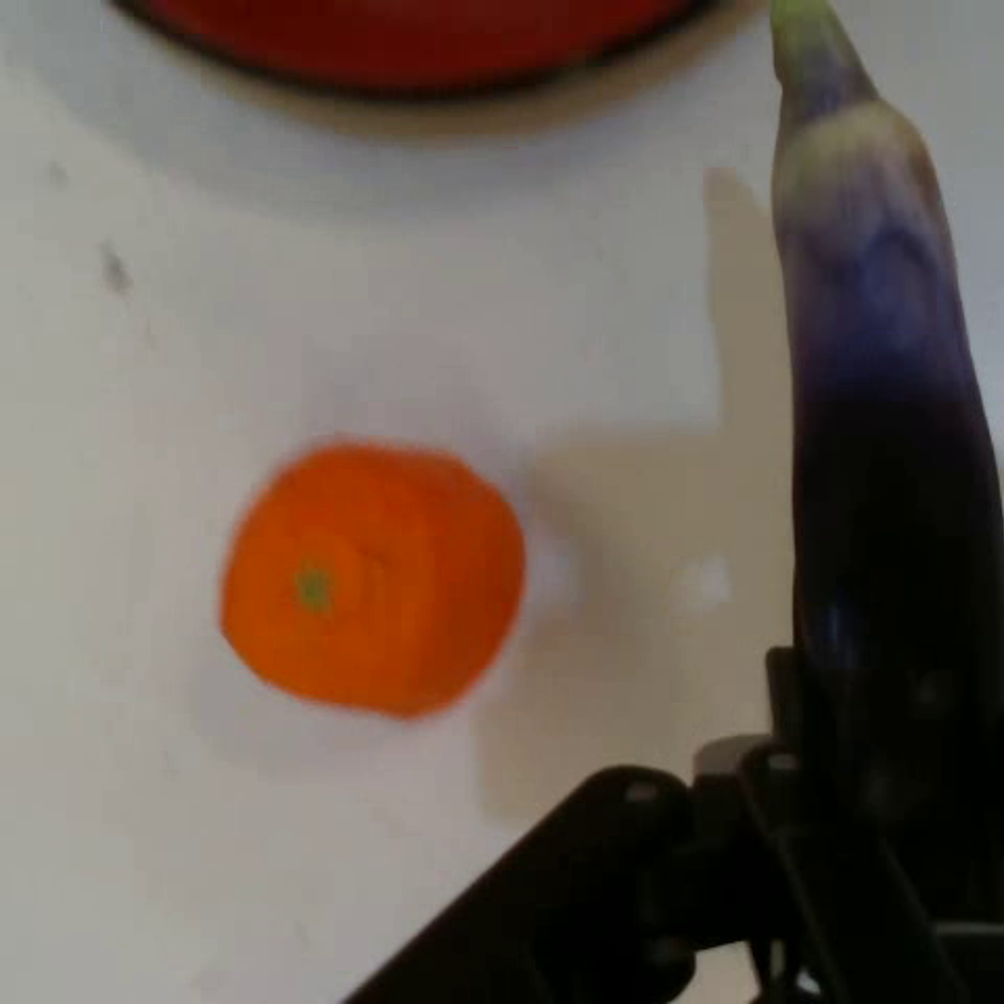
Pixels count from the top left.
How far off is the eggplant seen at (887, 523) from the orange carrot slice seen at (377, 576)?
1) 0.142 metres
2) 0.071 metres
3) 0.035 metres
1) 0.142 metres
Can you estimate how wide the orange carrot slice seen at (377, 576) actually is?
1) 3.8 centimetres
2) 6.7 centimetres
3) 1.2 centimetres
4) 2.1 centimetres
2) 6.7 centimetres
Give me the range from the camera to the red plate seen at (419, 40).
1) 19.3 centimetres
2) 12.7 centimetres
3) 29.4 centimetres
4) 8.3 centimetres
3) 29.4 centimetres
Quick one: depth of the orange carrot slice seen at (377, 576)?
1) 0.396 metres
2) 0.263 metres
2) 0.263 metres
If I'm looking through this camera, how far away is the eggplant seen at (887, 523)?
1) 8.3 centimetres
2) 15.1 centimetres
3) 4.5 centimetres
2) 15.1 centimetres
